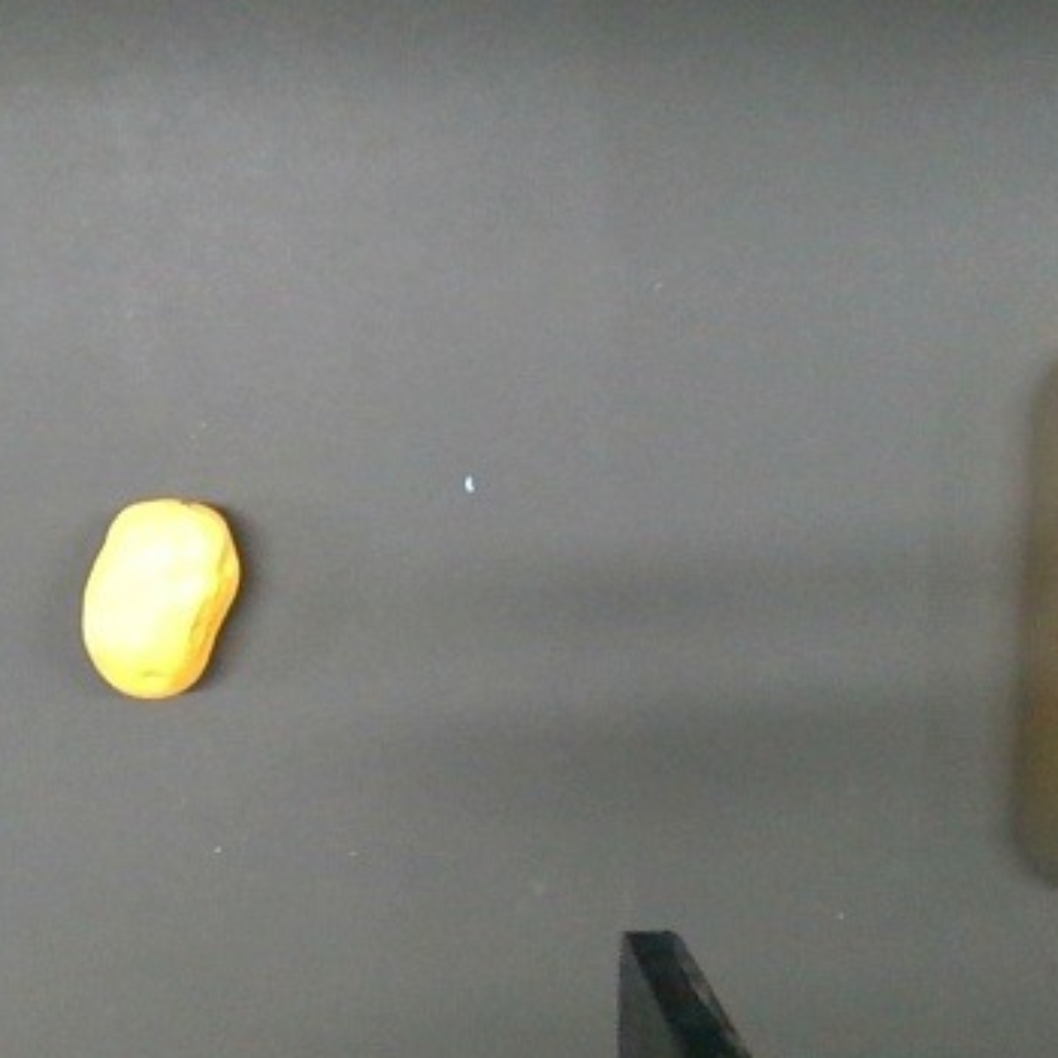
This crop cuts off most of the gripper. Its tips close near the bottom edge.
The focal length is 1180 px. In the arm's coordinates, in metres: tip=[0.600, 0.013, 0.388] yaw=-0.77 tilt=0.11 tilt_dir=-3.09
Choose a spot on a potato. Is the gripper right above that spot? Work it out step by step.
Potato: pixel (161, 584)
Spot straight below the gripper: (397, 562)
Gap right in the image ≈ -0.102 m
Gap up in the image ≈ -0.003 m
Image right, in the arm's axes = (cos(yaw), sin(yaw)) = (cos(-0.77), sin(-0.77)) = (0.718, -0.696)
Image up, in the arm's axes = (-sin(yaw), cos(yaw)) = (0.696, 0.718)
Move = gap right * image right + gap up * image up = -0.102 * (0.718, -0.696) + (-0.003) * (0.696, 0.718) = (-0.075, 0.069) m
Target = tip + move = (0.600, 0.013) + (-0.075, 0.069) = (0.525, 0.082) m
Length of the move = sqrt((-0.075)^2 + 0.069^2) = 0.102 m
Lined up (within 0.02 m)? 0.102 >= 0.02, so no
